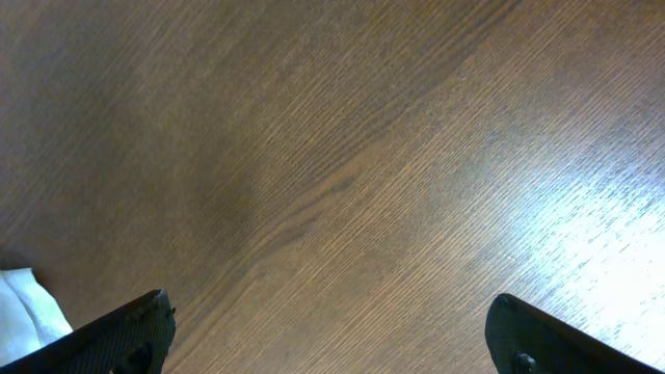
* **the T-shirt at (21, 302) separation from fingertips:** 31 cm
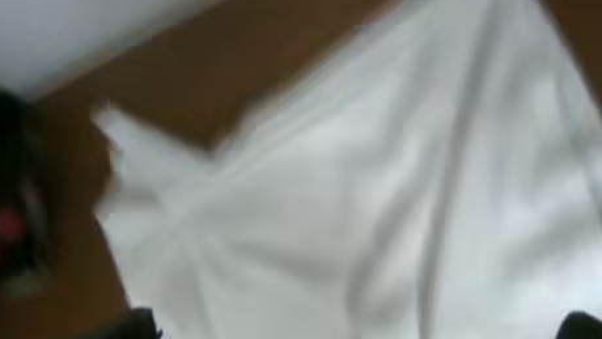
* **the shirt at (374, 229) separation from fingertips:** 37 cm
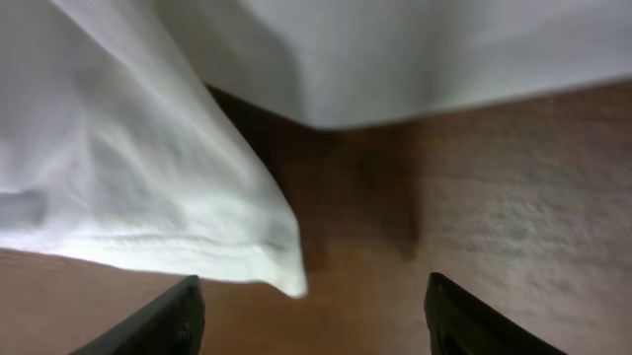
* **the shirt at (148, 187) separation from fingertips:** 6 cm
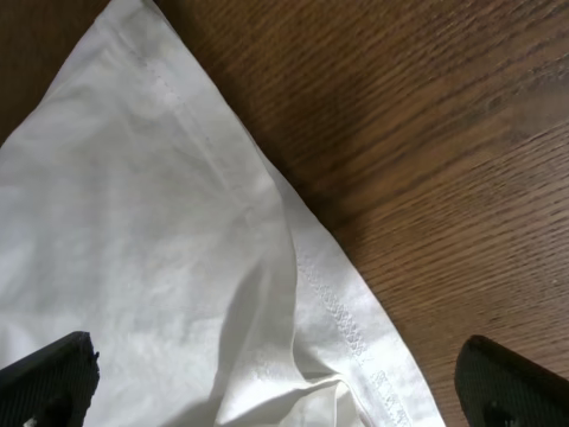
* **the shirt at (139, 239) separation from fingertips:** 9 cm
